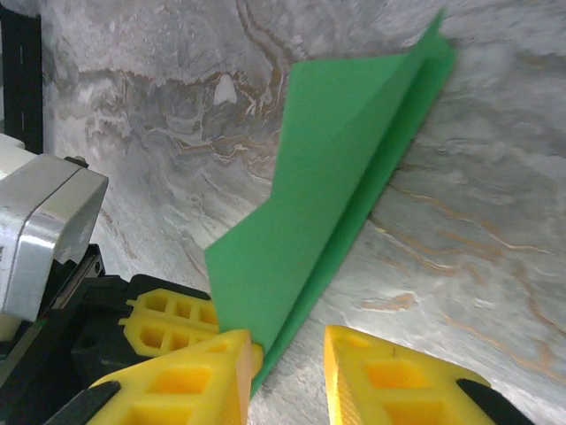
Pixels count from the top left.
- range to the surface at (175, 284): 0.17 metres.
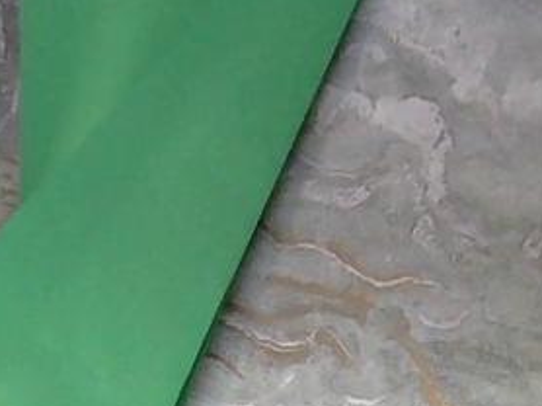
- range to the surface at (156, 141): 0.16 metres.
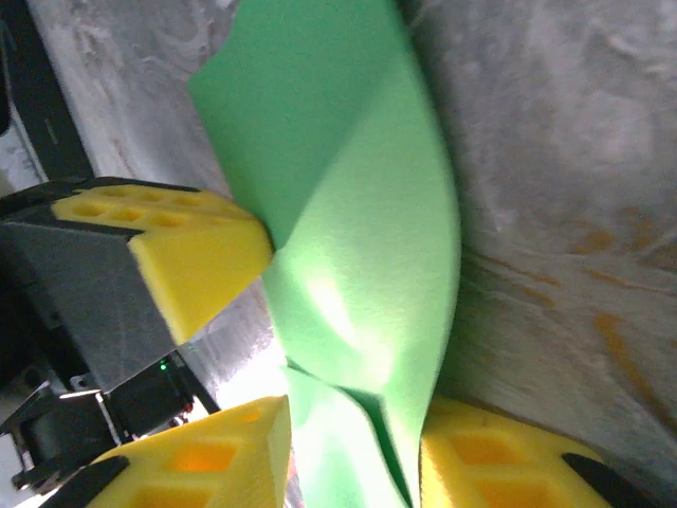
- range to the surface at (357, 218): 0.09 metres.
